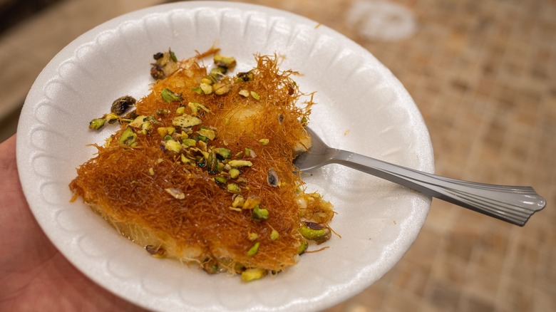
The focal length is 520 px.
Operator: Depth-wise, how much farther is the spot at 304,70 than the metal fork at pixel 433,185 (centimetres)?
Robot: 8.1
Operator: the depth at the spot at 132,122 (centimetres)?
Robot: 30.5
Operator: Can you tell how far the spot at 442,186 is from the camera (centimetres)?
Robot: 27.5
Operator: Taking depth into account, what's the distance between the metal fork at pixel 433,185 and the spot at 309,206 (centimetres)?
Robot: 6.8
